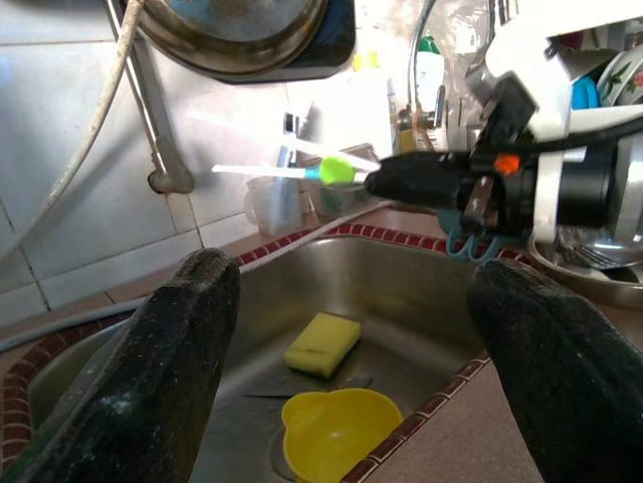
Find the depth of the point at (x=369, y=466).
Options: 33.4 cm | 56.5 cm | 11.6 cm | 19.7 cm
19.7 cm
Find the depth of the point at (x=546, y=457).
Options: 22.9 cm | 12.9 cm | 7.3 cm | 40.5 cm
7.3 cm
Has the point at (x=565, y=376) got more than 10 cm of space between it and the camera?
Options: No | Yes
No
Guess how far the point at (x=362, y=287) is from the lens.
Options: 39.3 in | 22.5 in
22.5 in
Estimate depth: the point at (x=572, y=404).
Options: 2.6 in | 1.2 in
2.6 in
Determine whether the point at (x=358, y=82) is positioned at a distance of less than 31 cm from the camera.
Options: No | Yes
No
